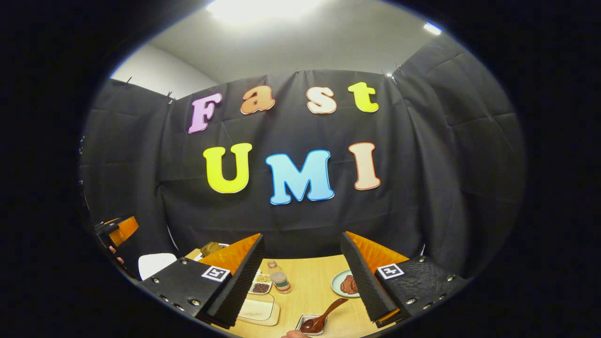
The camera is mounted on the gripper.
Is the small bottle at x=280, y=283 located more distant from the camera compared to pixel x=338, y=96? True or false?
false

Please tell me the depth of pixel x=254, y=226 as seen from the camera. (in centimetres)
~78.2 cm

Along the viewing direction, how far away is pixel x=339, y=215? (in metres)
~0.788 m

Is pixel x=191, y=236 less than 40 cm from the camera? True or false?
false

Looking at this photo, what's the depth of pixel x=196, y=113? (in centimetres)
~77.6 cm

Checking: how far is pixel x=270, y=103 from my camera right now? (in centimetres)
~85.5 cm

